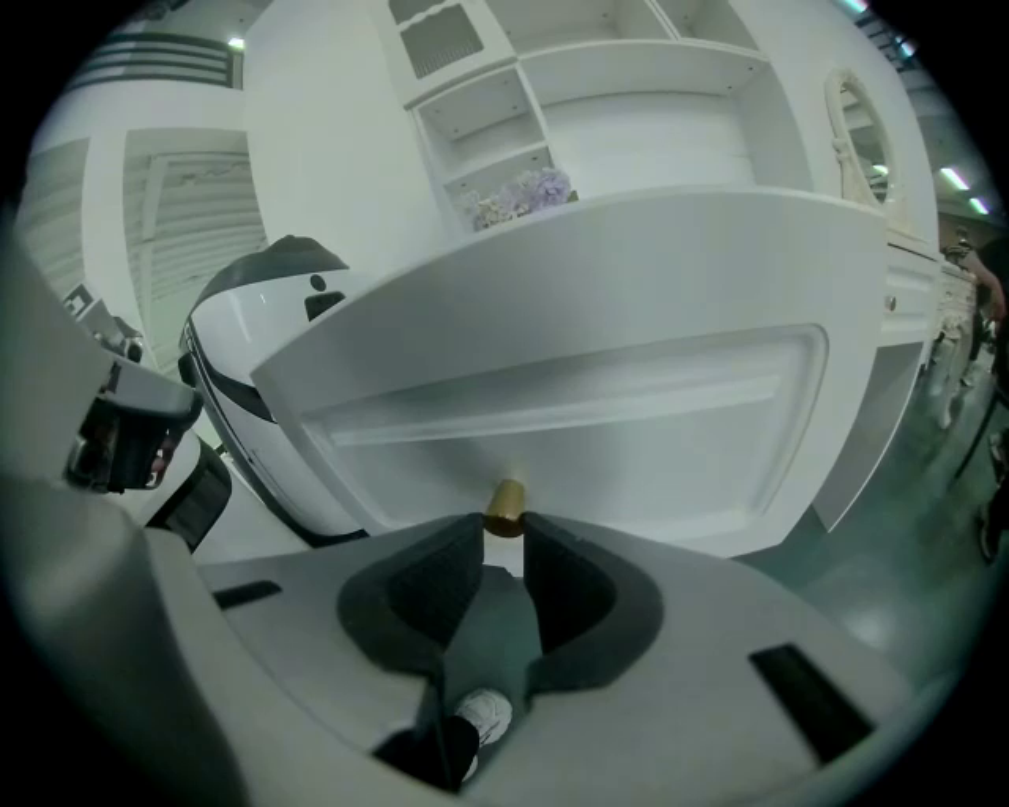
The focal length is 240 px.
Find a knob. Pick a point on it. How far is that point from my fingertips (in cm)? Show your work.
Where the fingertips would meet: pixel (488, 513), depth ≈ 10.7 cm
Knob: pixel (505, 506), depth ≈ 11.4 cm
Forward = object depth - fingertip depth = 11.4 - 10.7 = 0.7 cm
Right of the fingertips ≈ 0.8 cm
Down from the fingertips ≈ 0.0 cm
Distance = √(forward² + right² + down²) = √(0.7² + 0.8² + 0.0²) = 1.1 cm
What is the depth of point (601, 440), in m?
0.11
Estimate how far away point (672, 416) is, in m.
0.10
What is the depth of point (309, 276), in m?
0.51
